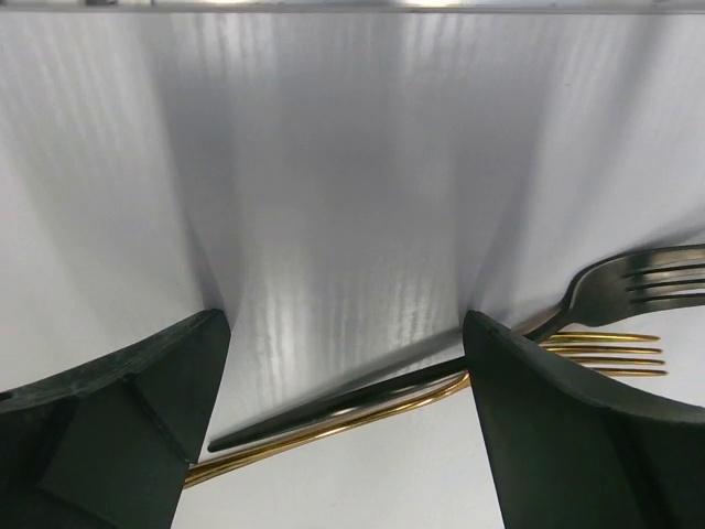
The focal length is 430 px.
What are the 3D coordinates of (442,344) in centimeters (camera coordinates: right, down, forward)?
(3.0, 2.7, 15.4)

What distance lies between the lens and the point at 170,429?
0.343 ft

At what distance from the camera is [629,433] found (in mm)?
56

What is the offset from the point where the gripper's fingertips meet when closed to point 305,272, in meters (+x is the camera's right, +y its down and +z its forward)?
(-0.012, -0.015, -0.012)

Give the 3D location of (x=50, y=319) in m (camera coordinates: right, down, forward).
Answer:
(-0.106, 0.017, 0.148)

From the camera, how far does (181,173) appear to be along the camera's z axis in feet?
0.39

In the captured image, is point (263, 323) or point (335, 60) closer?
point (335, 60)

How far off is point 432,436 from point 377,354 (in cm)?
5.6

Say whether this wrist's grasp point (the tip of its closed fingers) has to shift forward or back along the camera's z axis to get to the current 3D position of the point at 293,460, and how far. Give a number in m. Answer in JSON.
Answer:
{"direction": "forward", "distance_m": 0.044}

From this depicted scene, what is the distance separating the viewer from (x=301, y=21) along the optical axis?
3.88 inches

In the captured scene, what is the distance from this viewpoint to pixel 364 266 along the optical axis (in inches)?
5.35

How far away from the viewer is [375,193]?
0.12 metres

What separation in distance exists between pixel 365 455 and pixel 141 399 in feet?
0.41

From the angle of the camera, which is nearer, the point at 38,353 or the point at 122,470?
the point at 122,470

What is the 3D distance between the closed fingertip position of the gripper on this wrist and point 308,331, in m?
0.01

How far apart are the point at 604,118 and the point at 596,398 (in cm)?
7.6

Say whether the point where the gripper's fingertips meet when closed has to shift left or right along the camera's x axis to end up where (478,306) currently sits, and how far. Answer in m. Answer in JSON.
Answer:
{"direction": "right", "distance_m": 0.045}

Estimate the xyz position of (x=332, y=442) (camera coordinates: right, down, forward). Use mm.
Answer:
(-11, 76, 187)

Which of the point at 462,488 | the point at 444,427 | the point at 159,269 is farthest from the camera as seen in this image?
the point at 462,488

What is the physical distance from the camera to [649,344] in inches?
6.08

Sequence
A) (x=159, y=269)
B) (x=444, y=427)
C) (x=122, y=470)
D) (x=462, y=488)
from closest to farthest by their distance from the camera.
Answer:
(x=122, y=470) → (x=159, y=269) → (x=444, y=427) → (x=462, y=488)

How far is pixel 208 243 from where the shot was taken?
0.13 m

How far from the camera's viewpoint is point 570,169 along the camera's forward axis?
0.391ft

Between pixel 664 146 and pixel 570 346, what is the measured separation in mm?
72

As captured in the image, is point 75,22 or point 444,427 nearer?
point 75,22

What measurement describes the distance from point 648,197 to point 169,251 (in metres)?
0.14
